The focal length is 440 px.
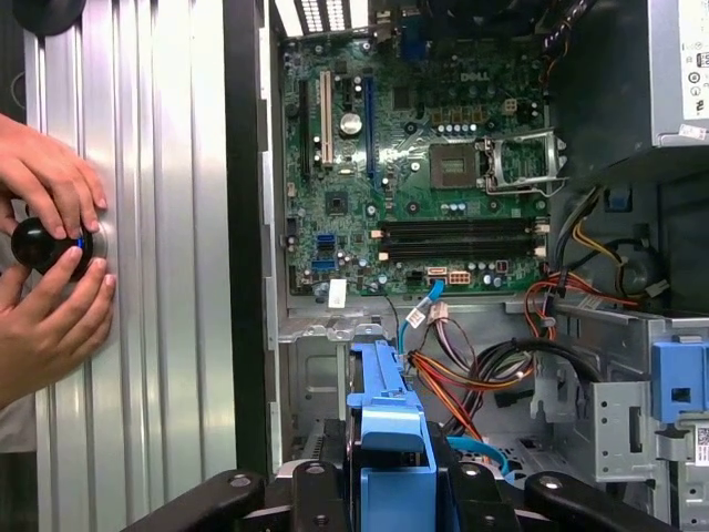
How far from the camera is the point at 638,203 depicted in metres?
0.41

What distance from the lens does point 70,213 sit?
1.305 ft

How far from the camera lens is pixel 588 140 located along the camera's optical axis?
340mm

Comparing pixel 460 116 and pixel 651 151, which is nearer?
pixel 651 151

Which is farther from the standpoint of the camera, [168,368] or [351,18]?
[168,368]

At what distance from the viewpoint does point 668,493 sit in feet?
0.87

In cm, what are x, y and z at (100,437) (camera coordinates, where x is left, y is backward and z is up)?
(25.9, -44.1, -16.8)

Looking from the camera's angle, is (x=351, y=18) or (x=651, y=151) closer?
(x=651, y=151)

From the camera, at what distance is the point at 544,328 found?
389 millimetres

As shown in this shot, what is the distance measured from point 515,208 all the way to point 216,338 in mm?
316

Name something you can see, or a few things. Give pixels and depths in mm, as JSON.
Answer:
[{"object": "black knob", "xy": [43, 244], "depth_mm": 393}]

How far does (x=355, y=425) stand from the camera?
0.432 ft

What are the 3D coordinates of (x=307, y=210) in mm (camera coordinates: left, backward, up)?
(44, -414, 58)

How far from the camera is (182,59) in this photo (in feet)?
1.43

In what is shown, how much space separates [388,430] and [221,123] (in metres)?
0.40

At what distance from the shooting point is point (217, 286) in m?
0.44

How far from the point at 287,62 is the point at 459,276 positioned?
258 mm

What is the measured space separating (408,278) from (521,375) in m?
0.13
